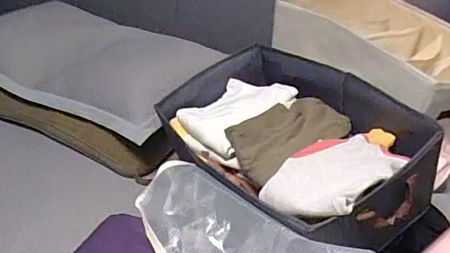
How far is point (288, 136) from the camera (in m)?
0.787
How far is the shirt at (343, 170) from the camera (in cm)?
67.4
